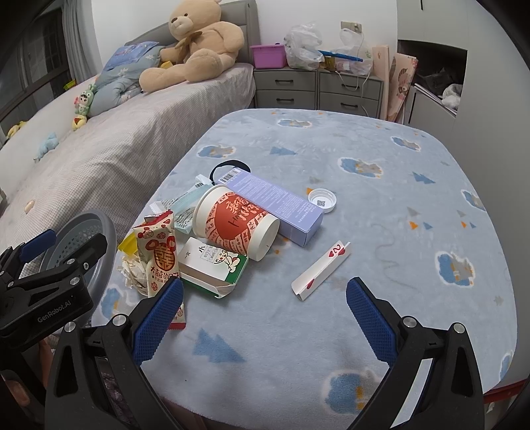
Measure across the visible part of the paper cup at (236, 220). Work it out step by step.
Real size: about 5.9 cm
Edges: (221, 247), (248, 201)
Size in pixels = sqrt((248 - 221)^2 + (247 - 201)^2) = 53 px
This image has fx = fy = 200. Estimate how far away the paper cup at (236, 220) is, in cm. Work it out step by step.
Distance from the camera = focal length * real size / size in pixels = 200 * 5.9 / 53 = 22.3 cm
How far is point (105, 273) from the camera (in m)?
0.22
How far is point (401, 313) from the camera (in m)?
0.17
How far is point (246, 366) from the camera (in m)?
0.16
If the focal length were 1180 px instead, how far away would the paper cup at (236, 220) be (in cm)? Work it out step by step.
Distance from the camera = focal length * real size / size in pixels = 1180 * 5.9 / 53 = 131.4 cm
